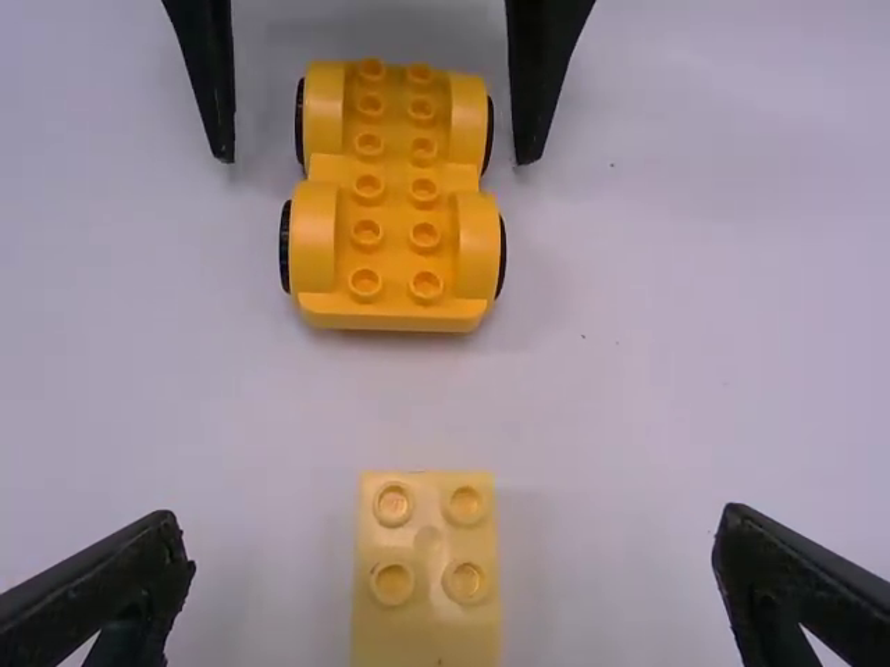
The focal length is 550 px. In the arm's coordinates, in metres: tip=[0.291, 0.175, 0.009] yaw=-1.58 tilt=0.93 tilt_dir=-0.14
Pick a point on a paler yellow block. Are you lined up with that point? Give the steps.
Paler yellow block: pixel (424, 584)
Where the gripper would land if lowered vertically: (431, 554)
Error right in the image: about -0.001 m
Error up in the image: about -0.006 m
Image right, in the arm's axes = (cos(yaw), sin(yaw)) = (cos(-1.58), sin(-1.58)) = (-0.009, -1.000)
Image up, in the arm's axes = (-sin(yaw), cos(yaw)) = (1.000, -0.009)
Move = error right * image right + error up * image up = -0.001 * (-0.009, -1.000) + (-0.006) * (1.000, -0.009) = (-0.006, 0.001) m
New position = tip + move = (0.291, 0.175) + (-0.006, 0.001) = (0.285, 0.176) m
Distance to move = sqrt((-0.006)^2 + 0.001^2) = 0.006 m
Lined up (within 0.02 m)? 0.006 < 0.02, so yes
